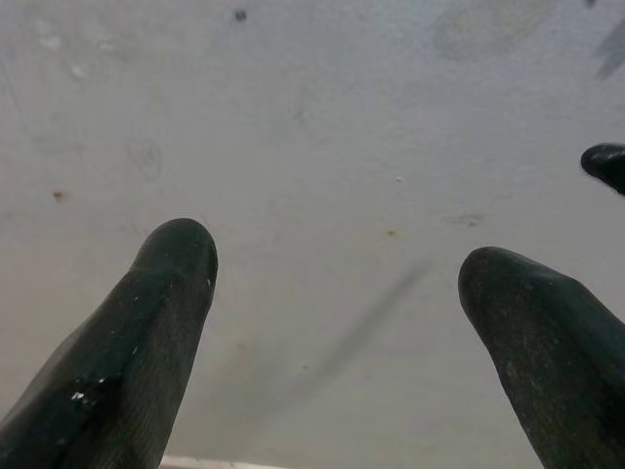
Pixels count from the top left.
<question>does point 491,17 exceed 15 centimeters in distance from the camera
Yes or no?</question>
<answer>Yes</answer>
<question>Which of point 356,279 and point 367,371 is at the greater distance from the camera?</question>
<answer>point 367,371</answer>
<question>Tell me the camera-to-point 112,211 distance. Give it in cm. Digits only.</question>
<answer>38.2</answer>
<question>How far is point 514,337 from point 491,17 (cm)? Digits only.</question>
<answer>24.9</answer>
